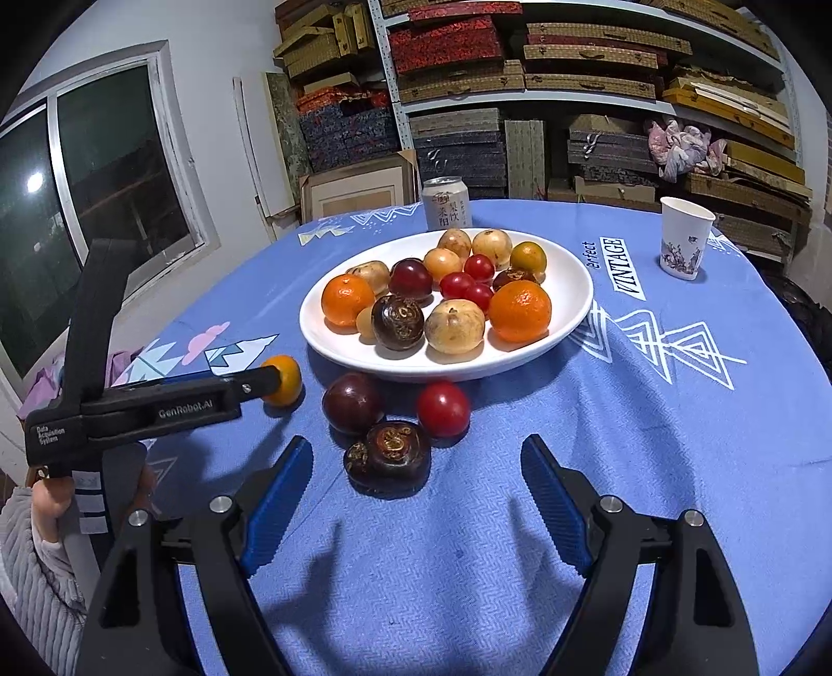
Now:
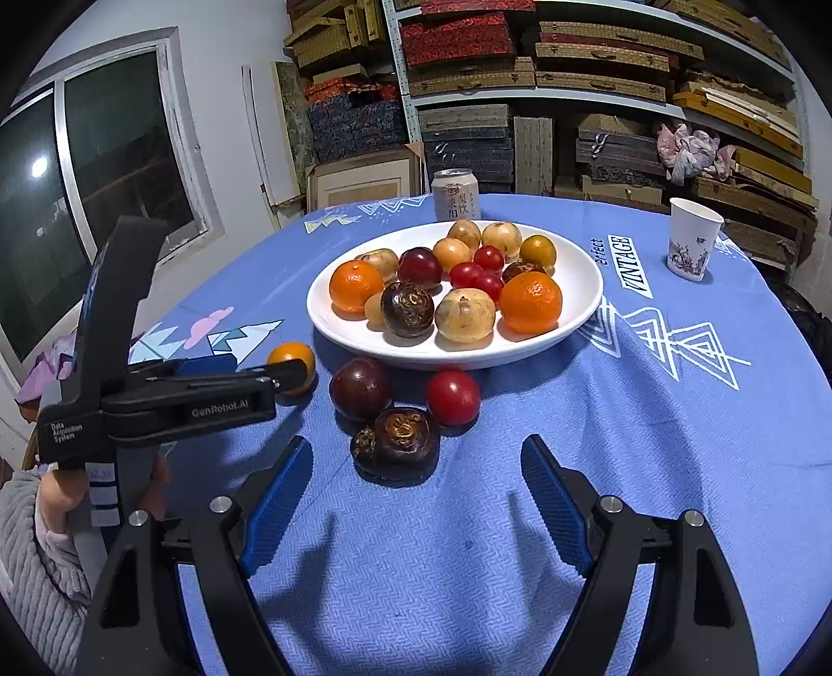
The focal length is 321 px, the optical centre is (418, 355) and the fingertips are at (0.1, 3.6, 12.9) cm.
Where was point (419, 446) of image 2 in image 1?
[410, 459]
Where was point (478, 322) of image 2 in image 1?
[467, 333]
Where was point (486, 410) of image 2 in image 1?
[477, 420]
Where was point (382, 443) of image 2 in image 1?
[373, 457]
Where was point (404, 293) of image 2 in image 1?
[394, 307]
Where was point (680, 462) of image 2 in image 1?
[673, 466]
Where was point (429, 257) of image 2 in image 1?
[419, 268]
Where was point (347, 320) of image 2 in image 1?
[339, 334]
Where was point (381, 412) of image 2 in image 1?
[373, 426]
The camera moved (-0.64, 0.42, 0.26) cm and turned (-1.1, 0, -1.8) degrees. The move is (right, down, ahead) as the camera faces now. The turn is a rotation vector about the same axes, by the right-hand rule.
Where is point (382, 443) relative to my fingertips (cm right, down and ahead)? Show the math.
Match in image 1: (373, 457)
Lens distortion: small
Corrected for the turn = (373, 457) rotated by (1.1, 0, 1.8) degrees = (370, 449)
Shift in x = 370 - 382 = -12 px
Pixels from centre = 370 - 418 = -48 px
Depth = (focal length · move right - pixels from centre · move ahead) / shift = (321 · (-0.64) - (-48) · 0.26) / (-12) = (-205.44 - (-12.48)) / (-12) = -192.96 / (-12) = 16.1 cm
Right of the camera ≈ -1.9 cm
Down from the camera ≈ 4.6 cm
Offset = (right, down, depth) - fingertips = (-1.9, 4.6, 16.1) - (0.1, 3.6, 12.9) = (-2.0, 1.0, 3.2) cm
Between the fingers? no
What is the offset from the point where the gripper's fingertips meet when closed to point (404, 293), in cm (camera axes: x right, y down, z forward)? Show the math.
Match in image 1: (394, 307)
Lens distortion: small
Corrected for the turn = (394, 307) rotated by (1.1, 0, 1.8) degrees = (396, 300)
Shift in x = 396 - 404 = -8 px, too small to triangulate
Depth by eye ≈ 22.7 cm
Right of the camera = (x - centre x) · depth / focal length = (404 - 418) · 22.7 / 321 = -1.0 cm
Down from the camera = (y - centre y) · depth / focal length = (293 - 355) · 22.7 / 321 = -4.4 cm
Offset = (right, down, depth) - fingertips = (-1.0, -4.4, 22.7) - (0.1, 3.6, 12.9) = (-1.1, -8.0, 9.8) cm
Between the fingers? no
